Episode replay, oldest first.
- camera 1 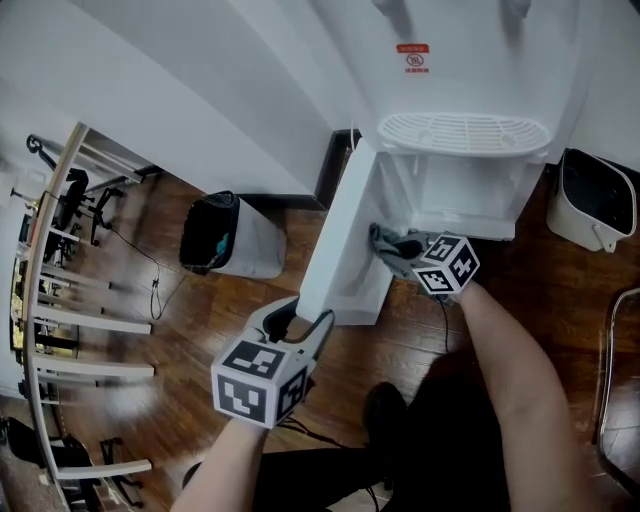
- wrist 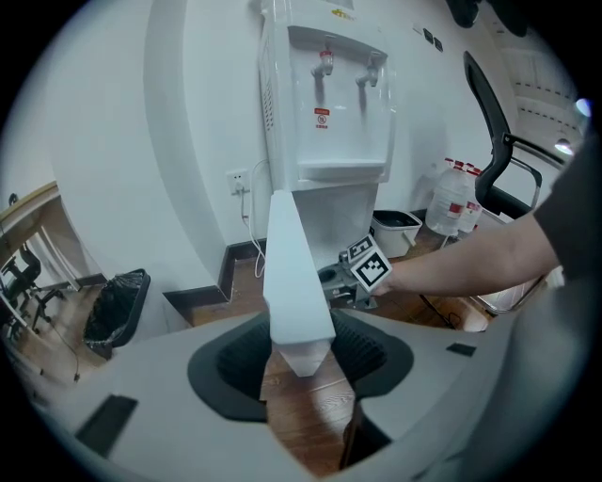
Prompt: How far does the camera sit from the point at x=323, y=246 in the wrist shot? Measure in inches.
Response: 19.0 inches.

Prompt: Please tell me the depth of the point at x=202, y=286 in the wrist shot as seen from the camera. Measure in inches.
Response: 17.1 inches.

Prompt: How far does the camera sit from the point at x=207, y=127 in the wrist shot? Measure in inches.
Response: 14.7 inches.

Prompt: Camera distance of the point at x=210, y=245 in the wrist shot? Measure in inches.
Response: 18.5 inches.

